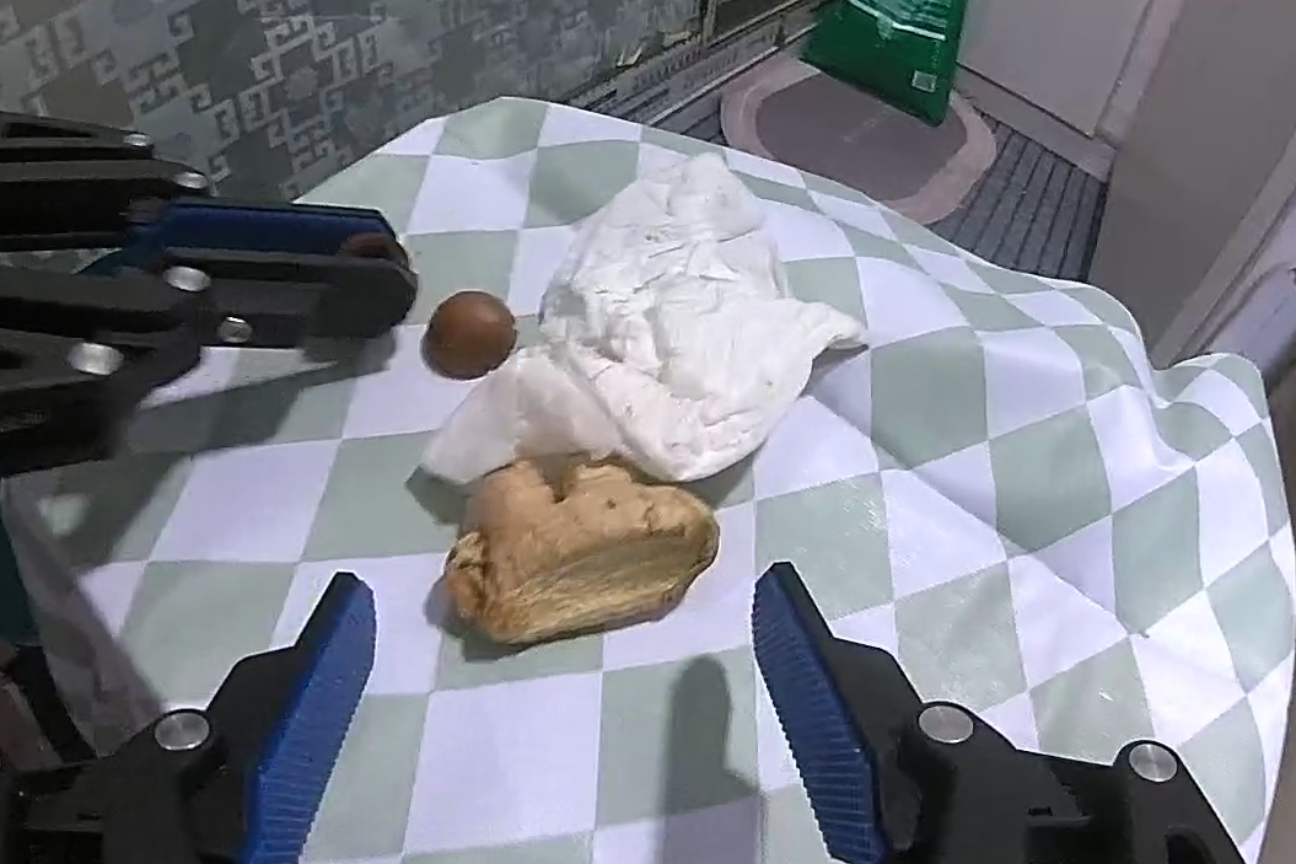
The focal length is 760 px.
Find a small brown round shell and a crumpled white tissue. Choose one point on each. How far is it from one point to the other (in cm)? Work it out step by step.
Small brown round shell: at (469, 334), depth ~ 16.4 cm
Crumpled white tissue: at (688, 316), depth ~ 16.0 cm
Offset in the image plane ~ 4.7 cm
Depth offset = 16.4 - 16.0 = 0.4 cm
Total distance = sqrt(offset in the image plane**2 + depth offset**2) = sqrt(4.7**2 + 0.4**2) = 4.7 cm
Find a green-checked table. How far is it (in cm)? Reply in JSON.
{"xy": [995, 660], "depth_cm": 12.5}
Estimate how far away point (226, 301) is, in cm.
12.7
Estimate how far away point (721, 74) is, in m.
1.018
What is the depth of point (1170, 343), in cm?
37.3
